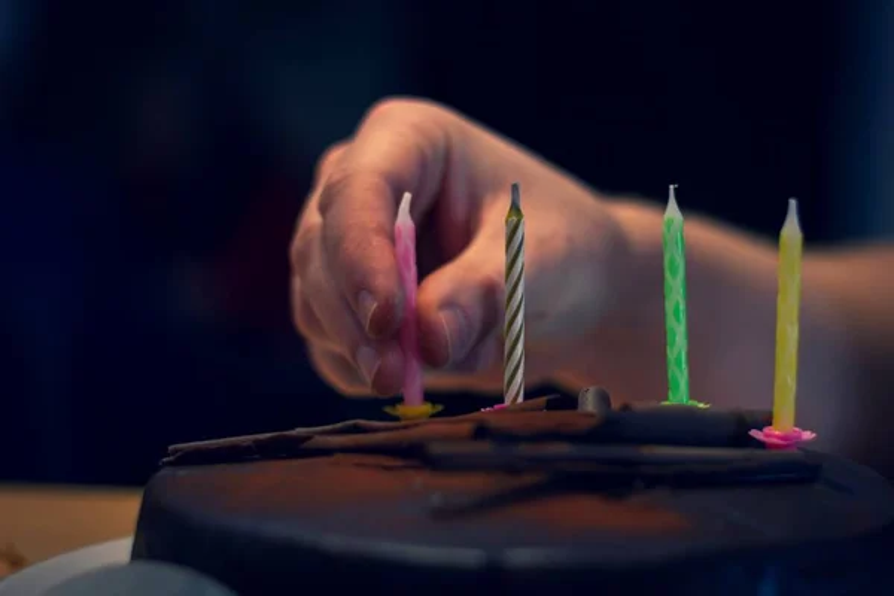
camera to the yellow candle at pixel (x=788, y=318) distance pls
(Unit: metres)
Estimated at 0.34m.
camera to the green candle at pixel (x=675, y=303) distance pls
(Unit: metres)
Estimated at 0.38m.
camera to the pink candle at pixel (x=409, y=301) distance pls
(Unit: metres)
Estimated at 0.39m.
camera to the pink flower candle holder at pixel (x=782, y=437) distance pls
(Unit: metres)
Estimated at 0.34m.
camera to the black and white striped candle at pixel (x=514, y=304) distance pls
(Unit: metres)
Estimated at 0.37m.
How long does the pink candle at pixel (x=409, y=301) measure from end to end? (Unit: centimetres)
I'd guess 6cm.
